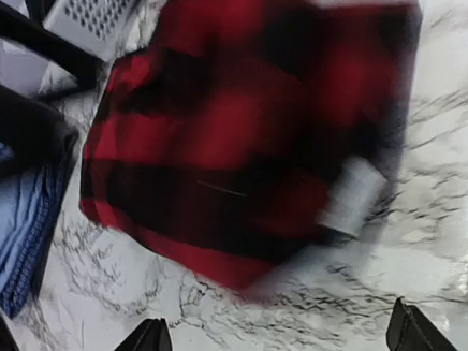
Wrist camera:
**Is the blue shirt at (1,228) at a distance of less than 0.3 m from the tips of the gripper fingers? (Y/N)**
N

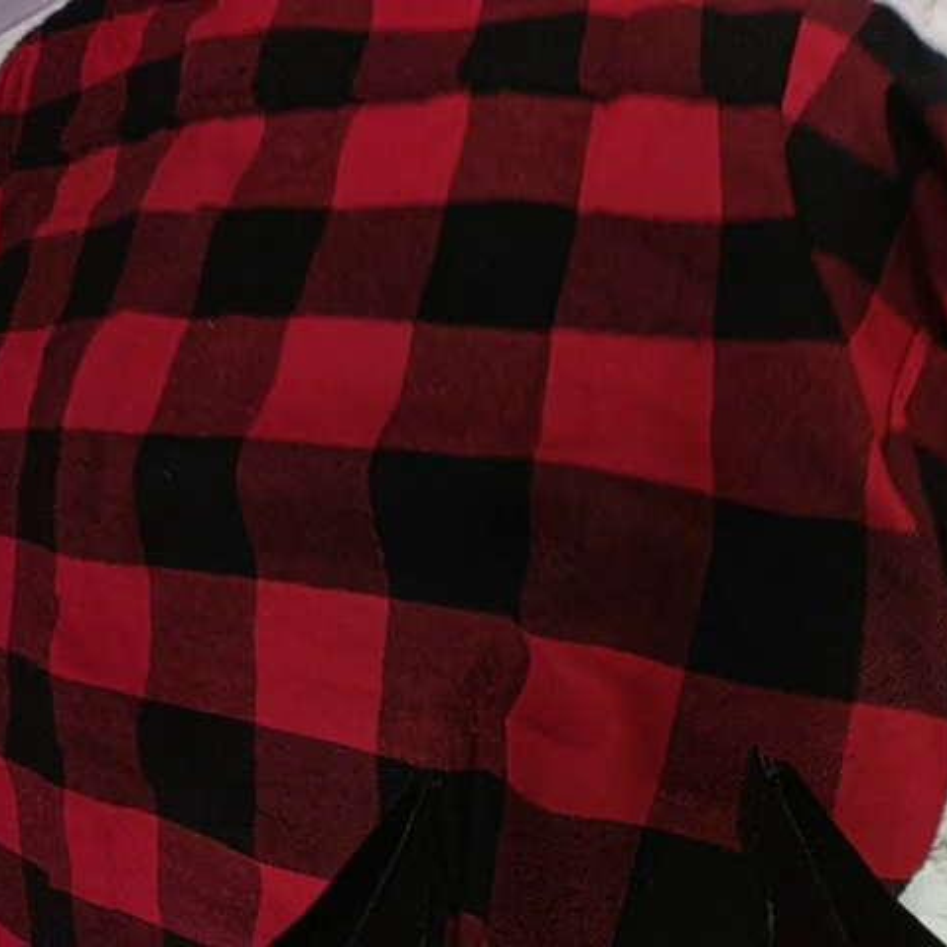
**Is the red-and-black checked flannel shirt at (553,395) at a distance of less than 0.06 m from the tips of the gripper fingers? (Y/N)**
N

